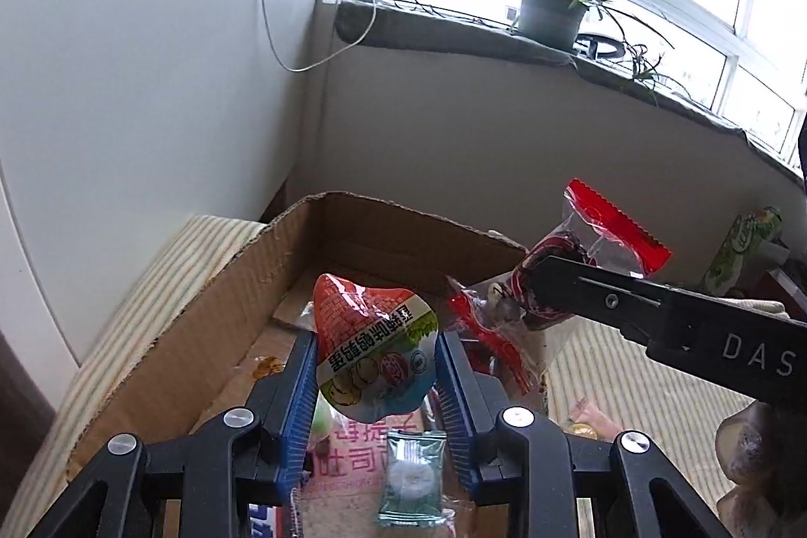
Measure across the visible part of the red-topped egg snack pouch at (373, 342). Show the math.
True size: about 4.2 cm
Edge pixels: (368, 423), (377, 288)
Size in pixels = sqrt((377 - 368)^2 + (423 - 288)^2) = 135 px
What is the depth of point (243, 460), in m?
0.069
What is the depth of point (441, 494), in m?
0.134
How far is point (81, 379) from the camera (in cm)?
18.6
